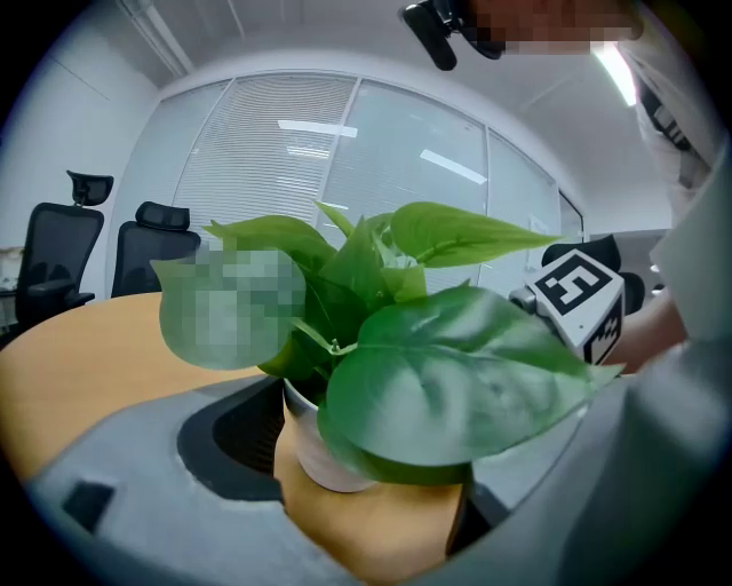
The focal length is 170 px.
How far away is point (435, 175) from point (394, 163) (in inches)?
11.62

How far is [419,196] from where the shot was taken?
0.999 metres

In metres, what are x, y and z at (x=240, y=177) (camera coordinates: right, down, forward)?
(-0.793, -0.697, 0.828)

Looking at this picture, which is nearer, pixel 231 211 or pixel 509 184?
pixel 231 211

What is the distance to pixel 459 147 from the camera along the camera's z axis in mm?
1020

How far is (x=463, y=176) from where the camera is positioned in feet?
3.411

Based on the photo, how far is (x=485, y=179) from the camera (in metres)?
1.071

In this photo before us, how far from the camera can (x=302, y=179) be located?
89.1 cm

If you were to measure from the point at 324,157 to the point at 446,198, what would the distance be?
83.3 cm

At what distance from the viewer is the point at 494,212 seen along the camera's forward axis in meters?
1.103

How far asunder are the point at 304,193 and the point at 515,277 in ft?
5.519

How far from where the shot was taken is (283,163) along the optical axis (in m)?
0.861

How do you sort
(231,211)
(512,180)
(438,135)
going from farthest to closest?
(512,180)
(438,135)
(231,211)

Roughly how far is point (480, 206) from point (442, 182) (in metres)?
0.356

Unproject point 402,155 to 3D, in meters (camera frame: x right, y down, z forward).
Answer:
(0.227, -0.884, 0.961)

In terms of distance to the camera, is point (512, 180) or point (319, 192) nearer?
point (319, 192)

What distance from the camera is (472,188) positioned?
105.7 centimetres

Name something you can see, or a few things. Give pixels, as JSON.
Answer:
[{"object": "white flower pot", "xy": [311, 461]}]
